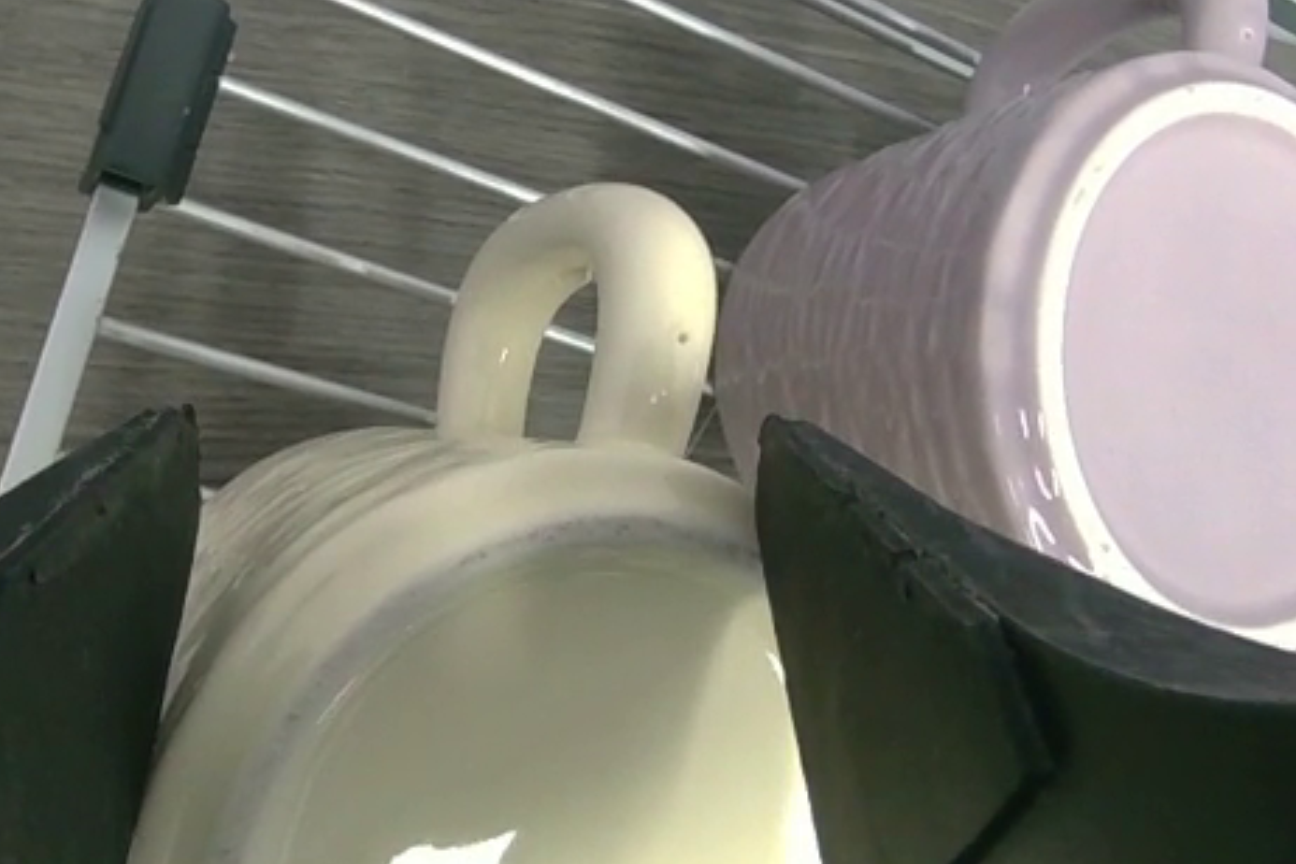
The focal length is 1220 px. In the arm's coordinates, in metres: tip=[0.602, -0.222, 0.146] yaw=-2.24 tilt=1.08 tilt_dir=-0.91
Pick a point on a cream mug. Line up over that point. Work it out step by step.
Cream mug: at (472, 786)
Spot straight below the gripper: (473, 450)
Offset right in the picture ≈ -0.004 m
Offset up in the picture ≈ -0.037 m
Picture right, in the arm's axes = (cos(yaw), sin(yaw)) = (cos(-2.24), sin(-2.24)) = (-0.620, -0.784)
Picture up, in the arm's axes = (-sin(yaw), cos(yaw)) = (0.784, -0.620)
Move = offset right × picture right + offset up × picture up = -0.004 × (-0.620, -0.784) + (-0.037) × (0.784, -0.620) = (-0.027, 0.026) m
Target = tip + move = (0.602, -0.222) + (-0.027, 0.026) = (0.575, -0.196) m
Length of the move = √((-0.027)² + 0.026²) = 0.037 m
Already lined up (within 0.02 m)? 0.037 ≥ 0.02, so no
